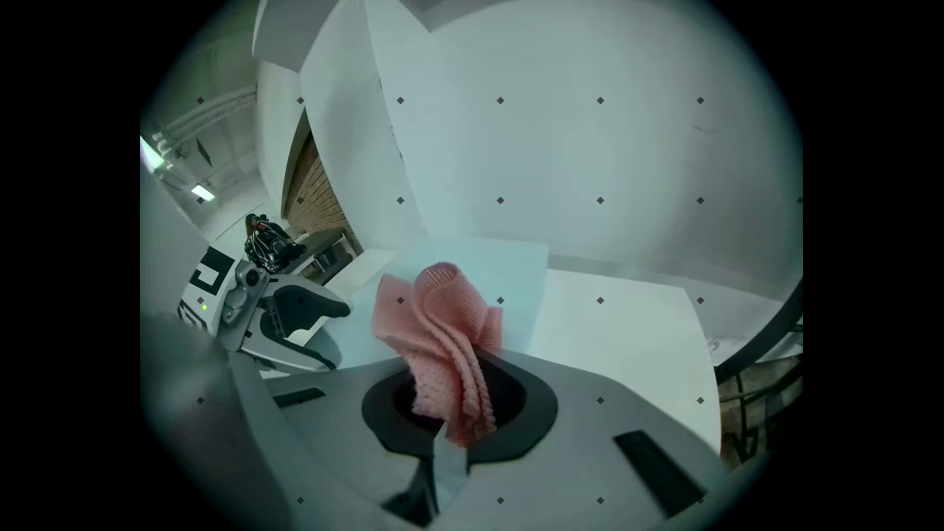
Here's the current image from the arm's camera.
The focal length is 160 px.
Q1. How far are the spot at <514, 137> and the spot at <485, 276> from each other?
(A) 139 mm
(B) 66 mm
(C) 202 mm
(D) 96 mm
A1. (C) 202 mm

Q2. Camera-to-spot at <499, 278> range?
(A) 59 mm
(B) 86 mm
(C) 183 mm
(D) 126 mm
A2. (C) 183 mm

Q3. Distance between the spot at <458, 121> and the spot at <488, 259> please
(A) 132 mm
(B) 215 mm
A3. (B) 215 mm

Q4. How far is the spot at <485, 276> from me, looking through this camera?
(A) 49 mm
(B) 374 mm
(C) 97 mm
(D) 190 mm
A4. (D) 190 mm

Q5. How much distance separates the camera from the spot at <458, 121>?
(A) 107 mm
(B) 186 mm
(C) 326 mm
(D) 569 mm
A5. (B) 186 mm

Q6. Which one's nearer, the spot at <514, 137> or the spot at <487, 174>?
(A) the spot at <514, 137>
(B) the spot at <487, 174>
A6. (A) the spot at <514, 137>

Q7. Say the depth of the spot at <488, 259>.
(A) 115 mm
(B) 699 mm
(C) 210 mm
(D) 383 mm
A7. (C) 210 mm

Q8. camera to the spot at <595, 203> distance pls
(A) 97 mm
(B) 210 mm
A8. (B) 210 mm

